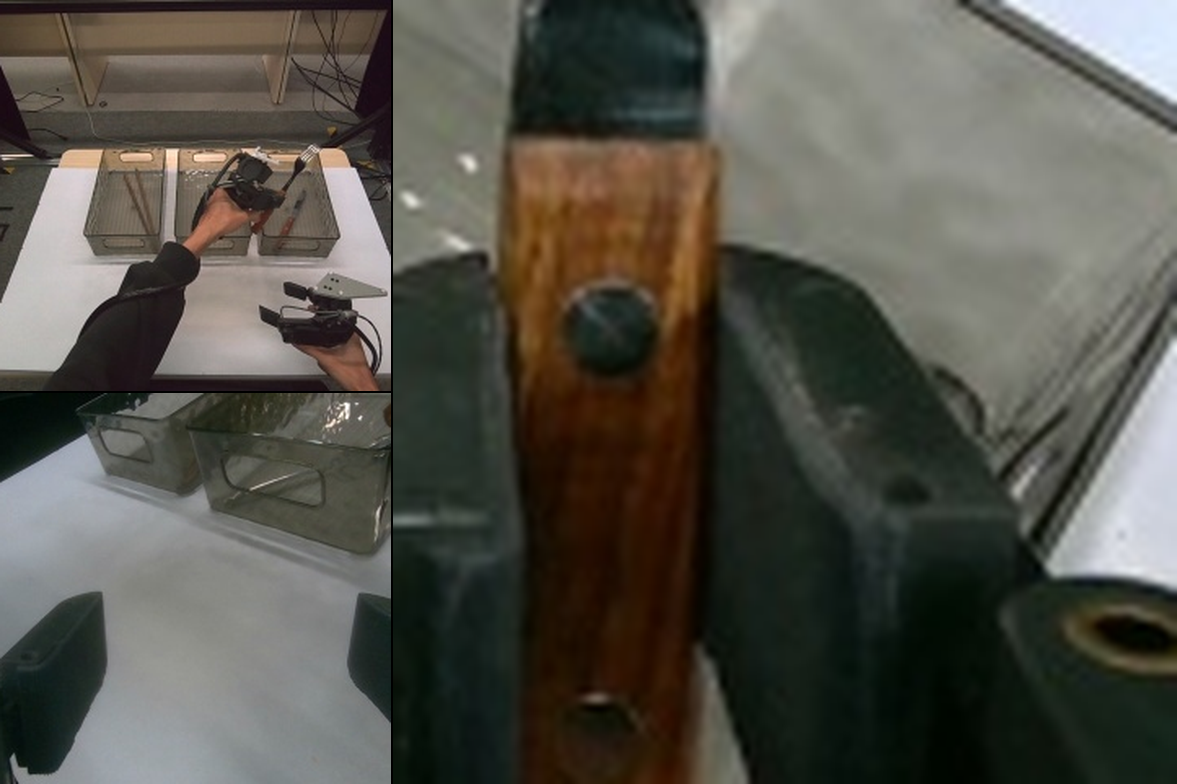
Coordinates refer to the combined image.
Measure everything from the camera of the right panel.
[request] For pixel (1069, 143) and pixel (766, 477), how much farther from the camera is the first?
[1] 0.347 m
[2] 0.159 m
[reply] 2
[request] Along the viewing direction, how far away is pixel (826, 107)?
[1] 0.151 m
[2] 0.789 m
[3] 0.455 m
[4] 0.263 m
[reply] 4
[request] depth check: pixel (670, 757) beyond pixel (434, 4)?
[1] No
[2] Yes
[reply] 1
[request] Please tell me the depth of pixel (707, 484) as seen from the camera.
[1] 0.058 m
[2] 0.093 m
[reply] 2
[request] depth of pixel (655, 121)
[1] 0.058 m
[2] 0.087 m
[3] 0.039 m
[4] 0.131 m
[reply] 2
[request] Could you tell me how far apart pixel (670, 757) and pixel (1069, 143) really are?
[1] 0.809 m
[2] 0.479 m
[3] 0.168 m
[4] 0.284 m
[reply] 3
